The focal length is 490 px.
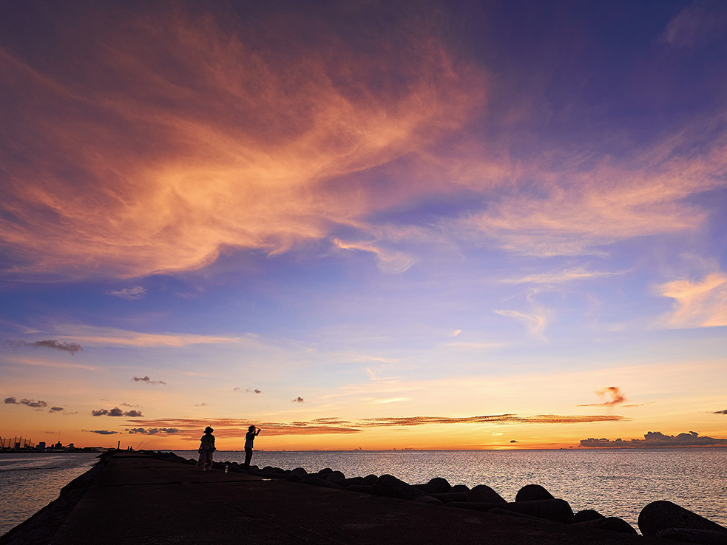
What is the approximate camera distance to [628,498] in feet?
133

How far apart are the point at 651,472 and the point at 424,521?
90494mm

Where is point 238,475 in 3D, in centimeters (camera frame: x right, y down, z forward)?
(-467, 765, 1839)

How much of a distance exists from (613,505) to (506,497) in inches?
348

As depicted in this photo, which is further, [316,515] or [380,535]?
[316,515]

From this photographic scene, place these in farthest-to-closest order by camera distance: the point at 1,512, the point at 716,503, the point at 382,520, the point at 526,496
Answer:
1. the point at 716,503
2. the point at 1,512
3. the point at 526,496
4. the point at 382,520

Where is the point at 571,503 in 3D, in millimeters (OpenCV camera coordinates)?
(15519, 17324, 36434)

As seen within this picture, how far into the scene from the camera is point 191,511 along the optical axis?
8704mm

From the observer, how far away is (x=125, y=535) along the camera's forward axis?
22.4 ft

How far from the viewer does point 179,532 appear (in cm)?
675

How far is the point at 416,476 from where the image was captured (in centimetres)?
7021

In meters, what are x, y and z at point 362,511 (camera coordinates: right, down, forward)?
(-0.01, 3.88, 7.93)

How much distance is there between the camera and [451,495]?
13231mm

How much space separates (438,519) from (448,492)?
26.9 ft

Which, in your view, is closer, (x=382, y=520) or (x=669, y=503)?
(x=382, y=520)

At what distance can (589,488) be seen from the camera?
5018 centimetres

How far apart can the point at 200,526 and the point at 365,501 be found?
3.34 m

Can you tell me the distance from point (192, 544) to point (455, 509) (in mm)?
4144

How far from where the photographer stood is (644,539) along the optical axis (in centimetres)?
509

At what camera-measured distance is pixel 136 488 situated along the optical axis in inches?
567

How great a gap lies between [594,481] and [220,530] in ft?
212

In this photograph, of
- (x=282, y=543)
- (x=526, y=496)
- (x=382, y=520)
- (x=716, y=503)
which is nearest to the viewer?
(x=282, y=543)
